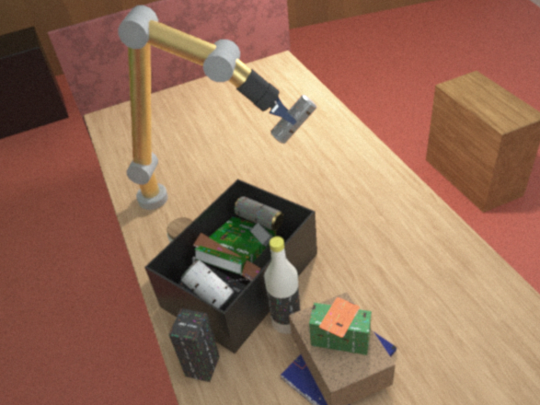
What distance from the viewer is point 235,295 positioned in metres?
1.376

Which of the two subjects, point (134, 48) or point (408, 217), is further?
point (408, 217)

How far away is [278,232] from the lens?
159.5 centimetres

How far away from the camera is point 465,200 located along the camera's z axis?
2.821 meters

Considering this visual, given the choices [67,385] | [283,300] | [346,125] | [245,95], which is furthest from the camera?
[67,385]

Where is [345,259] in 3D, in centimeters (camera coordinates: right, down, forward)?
(20.9, 15.7, 152.7)

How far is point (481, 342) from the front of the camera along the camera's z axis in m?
1.306

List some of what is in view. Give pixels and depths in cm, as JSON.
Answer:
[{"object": "can", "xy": [207, 284], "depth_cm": 131.4}, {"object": "block", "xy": [261, 234], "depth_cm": 145.0}, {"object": "box", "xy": [194, 344], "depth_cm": 118.0}, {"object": "card", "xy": [339, 317], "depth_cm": 116.3}]

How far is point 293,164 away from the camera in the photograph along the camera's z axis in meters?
1.843

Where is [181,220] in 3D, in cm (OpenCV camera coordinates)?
(-24.6, 5.0, 151.4)

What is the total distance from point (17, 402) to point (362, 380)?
1697 millimetres

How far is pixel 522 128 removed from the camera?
8.010ft

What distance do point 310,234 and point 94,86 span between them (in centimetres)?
118.1

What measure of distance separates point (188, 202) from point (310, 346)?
0.720 m

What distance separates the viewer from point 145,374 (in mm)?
2266

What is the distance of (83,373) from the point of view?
229.5 centimetres

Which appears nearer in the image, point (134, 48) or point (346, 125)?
point (134, 48)

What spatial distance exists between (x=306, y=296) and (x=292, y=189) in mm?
425
